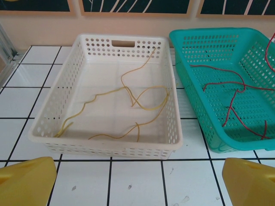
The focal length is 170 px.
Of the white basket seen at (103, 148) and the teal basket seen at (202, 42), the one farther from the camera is the teal basket.
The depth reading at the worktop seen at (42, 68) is 501 mm.
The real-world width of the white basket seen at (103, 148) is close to 250 mm.
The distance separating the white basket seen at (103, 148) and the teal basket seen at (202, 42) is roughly 402 mm.
